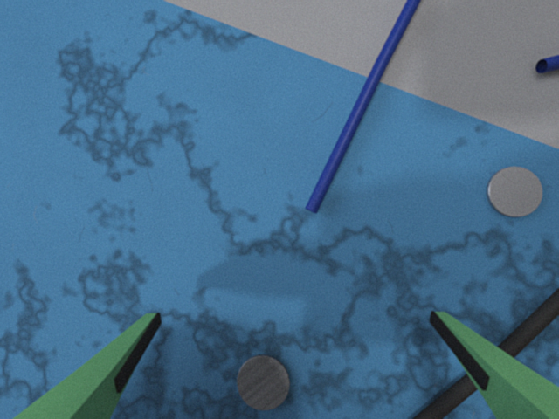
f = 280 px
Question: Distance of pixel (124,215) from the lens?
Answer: 124 millimeters

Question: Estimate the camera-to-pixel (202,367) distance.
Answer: 118 millimeters

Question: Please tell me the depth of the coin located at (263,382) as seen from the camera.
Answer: 114 millimeters

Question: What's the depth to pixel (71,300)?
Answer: 124 millimeters

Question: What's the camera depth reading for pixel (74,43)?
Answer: 130 millimeters

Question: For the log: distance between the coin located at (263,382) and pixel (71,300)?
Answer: 91 millimeters

